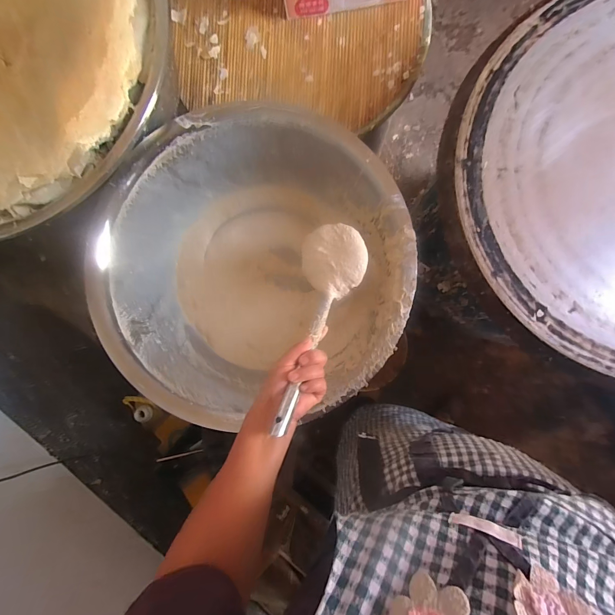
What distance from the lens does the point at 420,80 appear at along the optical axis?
1.221m

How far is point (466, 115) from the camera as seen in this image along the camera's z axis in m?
0.491

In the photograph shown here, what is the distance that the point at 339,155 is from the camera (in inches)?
22.45

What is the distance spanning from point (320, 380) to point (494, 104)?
0.491m

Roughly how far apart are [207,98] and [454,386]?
1164 mm

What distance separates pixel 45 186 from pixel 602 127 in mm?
866

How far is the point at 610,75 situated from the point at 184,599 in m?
0.804

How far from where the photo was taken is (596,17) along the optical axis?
1.569 ft

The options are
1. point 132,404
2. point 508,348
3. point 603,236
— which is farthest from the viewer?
point 508,348

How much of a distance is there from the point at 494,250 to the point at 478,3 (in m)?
1.401

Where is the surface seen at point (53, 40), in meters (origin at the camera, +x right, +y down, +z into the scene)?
(-0.402, -0.422, 0.503)

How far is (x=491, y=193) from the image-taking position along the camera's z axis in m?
0.480

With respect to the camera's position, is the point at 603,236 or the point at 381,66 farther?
the point at 381,66

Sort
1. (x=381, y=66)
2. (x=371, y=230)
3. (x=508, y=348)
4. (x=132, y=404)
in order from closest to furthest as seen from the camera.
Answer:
(x=371, y=230) < (x=381, y=66) < (x=132, y=404) < (x=508, y=348)

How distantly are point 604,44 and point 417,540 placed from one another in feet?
2.335

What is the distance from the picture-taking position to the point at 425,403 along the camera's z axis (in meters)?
1.183

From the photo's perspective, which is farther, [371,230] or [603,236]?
[371,230]

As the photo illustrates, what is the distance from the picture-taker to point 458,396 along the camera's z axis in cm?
115.0

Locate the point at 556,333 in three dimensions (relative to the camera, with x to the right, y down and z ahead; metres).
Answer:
(0.367, 0.038, 0.468)

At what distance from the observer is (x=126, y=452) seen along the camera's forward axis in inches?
34.18

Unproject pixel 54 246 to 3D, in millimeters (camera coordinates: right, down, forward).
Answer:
(-997, -242, 1251)

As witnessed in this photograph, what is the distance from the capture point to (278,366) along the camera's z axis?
1.352 ft
